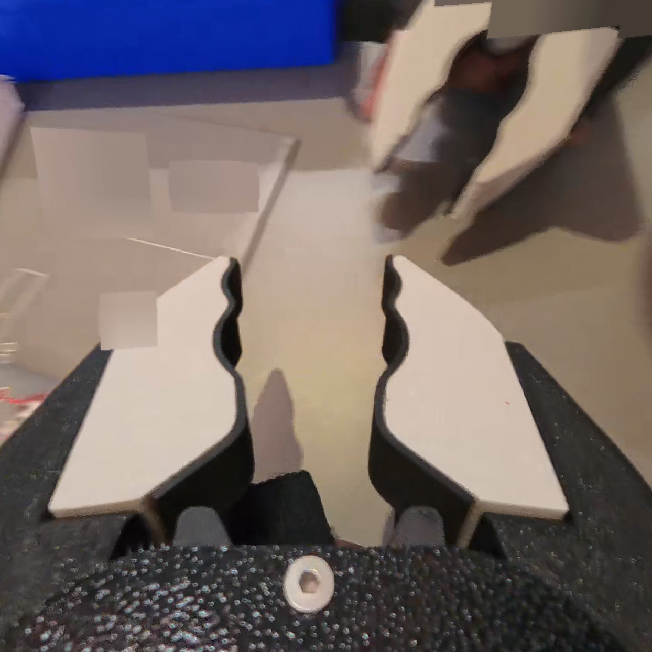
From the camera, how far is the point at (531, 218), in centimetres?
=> 22.4 centimetres
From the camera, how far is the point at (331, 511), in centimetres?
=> 18.3 centimetres
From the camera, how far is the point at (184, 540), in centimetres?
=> 5.8 centimetres
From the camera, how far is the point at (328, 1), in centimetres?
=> 23.1 centimetres
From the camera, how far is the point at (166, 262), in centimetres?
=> 22.7 centimetres
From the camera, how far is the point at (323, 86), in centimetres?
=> 26.9 centimetres
